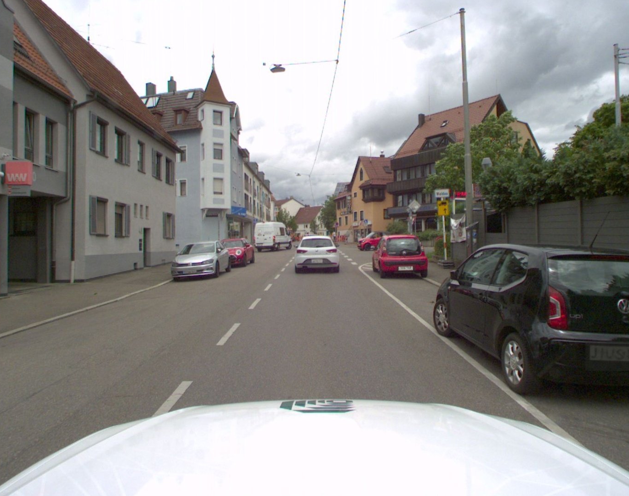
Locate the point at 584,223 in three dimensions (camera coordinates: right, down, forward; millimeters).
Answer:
(5647, -523, 9365)

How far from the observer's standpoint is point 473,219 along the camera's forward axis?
15.8 metres

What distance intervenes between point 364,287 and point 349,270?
5.48 meters

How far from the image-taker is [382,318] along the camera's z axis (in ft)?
26.3

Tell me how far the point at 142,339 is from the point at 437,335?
4442mm

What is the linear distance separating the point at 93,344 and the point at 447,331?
5.23 m

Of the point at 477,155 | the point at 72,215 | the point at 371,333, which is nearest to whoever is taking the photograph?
the point at 371,333

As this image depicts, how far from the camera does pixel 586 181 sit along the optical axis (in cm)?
893

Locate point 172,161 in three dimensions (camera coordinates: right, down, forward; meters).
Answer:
(-8.39, -5.02, 25.92)

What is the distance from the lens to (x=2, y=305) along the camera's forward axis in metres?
10.8

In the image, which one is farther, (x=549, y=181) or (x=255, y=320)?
(x=549, y=181)

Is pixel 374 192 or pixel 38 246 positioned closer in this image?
pixel 38 246

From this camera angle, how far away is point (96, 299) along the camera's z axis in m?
12.2

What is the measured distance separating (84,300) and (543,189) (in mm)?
12029

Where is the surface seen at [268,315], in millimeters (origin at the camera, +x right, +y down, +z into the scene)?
(-882, 1247, 8425)

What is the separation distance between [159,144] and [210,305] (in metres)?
16.6

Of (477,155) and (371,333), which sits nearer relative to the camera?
(371,333)

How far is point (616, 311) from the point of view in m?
3.99

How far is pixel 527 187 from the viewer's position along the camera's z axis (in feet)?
36.9

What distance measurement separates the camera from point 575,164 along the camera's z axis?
9.29m

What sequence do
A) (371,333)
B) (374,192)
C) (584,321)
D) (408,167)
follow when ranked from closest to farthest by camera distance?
(584,321) → (371,333) → (408,167) → (374,192)

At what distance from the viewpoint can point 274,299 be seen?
1057 cm

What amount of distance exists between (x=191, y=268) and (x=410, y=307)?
967 cm
